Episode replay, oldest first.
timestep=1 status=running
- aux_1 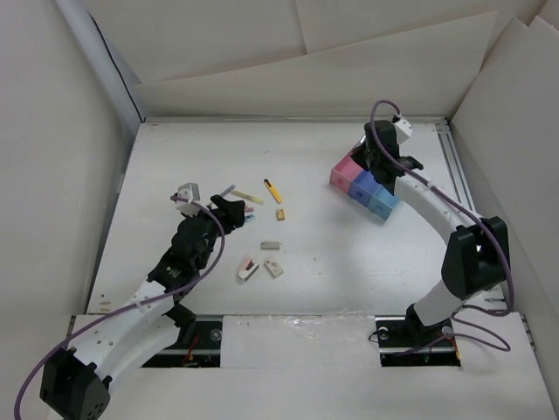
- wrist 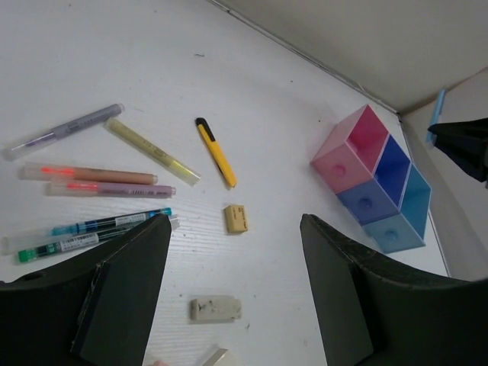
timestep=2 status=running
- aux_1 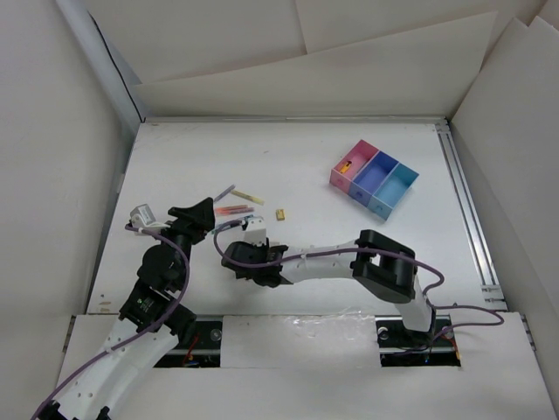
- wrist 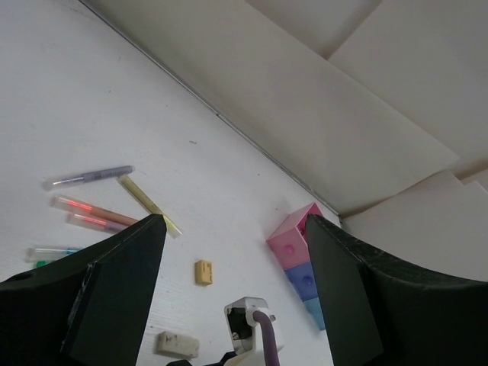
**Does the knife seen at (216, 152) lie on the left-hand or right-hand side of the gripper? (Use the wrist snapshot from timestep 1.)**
Left.

